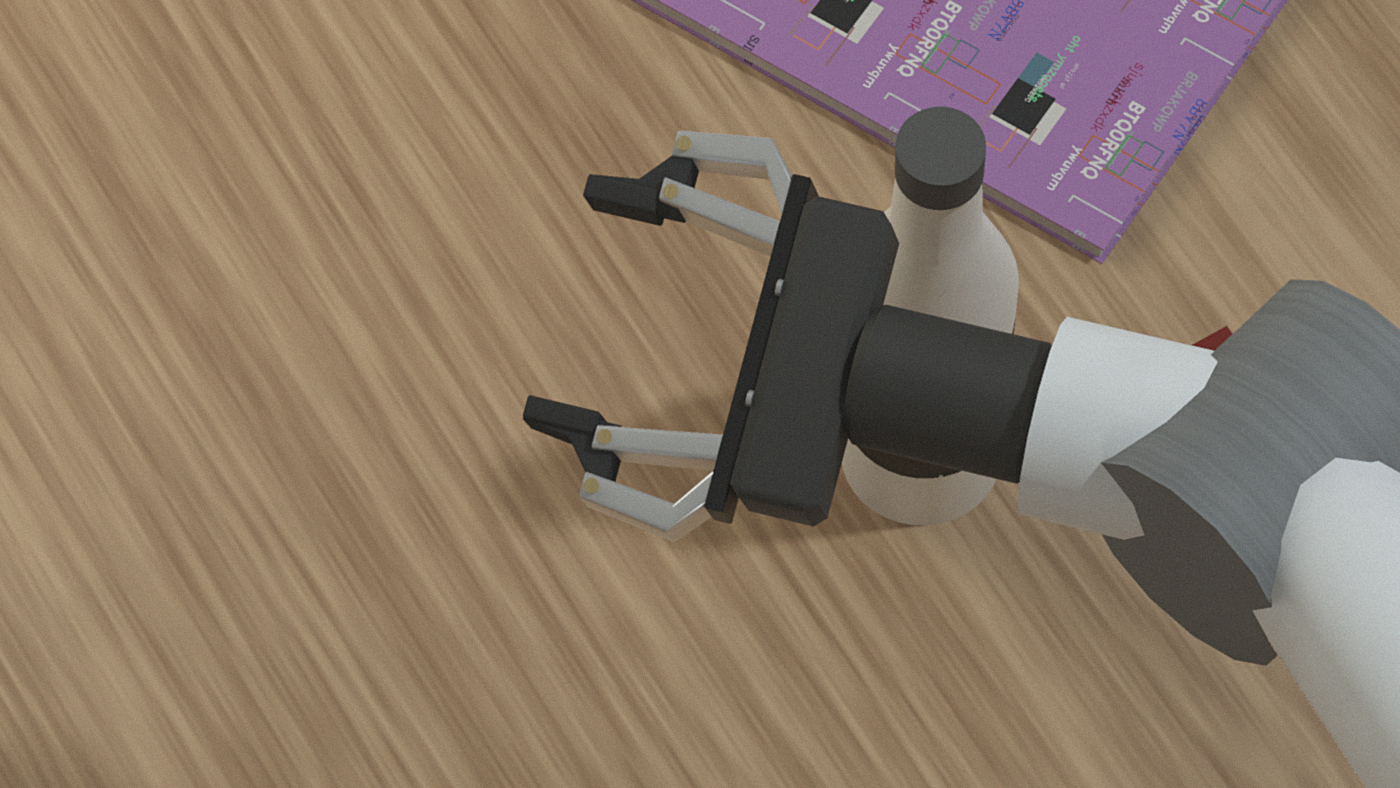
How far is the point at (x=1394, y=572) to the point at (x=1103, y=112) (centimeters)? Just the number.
54
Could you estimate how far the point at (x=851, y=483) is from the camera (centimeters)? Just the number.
177
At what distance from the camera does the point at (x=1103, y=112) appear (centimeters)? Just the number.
183
